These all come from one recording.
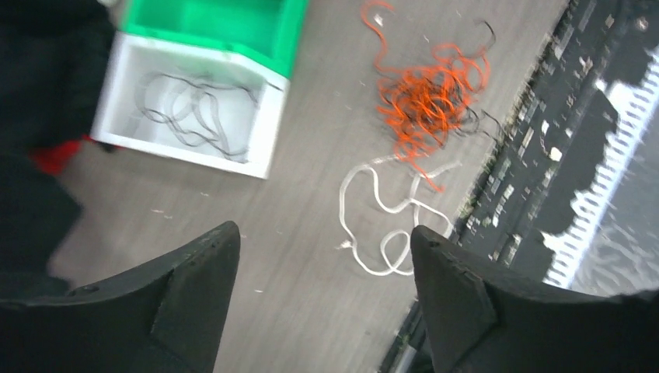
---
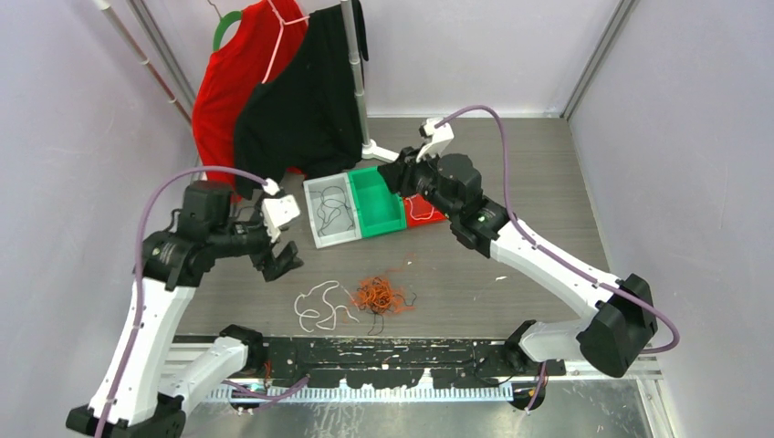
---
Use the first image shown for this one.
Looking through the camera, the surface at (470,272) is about 8.9 centimeters away.
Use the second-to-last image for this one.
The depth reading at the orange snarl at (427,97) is 39.0 centimeters.
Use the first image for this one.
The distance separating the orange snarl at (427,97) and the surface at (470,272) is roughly 33.6 centimeters.
